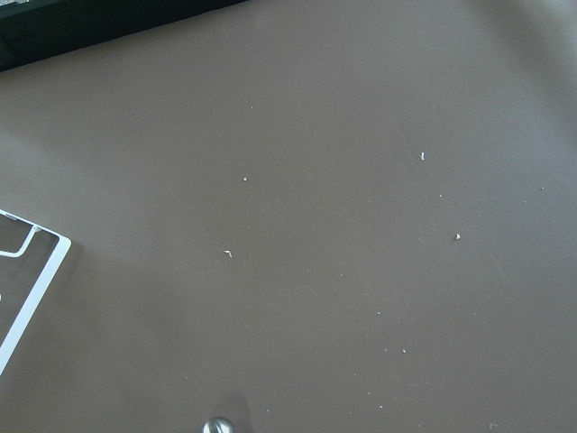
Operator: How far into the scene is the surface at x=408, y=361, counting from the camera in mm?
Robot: approximately 298mm
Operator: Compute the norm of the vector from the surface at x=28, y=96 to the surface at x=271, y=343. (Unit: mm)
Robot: approximately 312mm
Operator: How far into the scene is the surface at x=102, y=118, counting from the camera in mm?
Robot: approximately 370mm
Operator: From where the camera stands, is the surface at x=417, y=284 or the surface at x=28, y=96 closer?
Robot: the surface at x=417, y=284
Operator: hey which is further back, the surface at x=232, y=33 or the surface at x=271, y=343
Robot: the surface at x=232, y=33
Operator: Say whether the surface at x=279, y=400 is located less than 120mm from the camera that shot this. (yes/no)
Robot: no
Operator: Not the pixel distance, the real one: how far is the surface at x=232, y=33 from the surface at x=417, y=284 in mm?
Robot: approximately 278mm
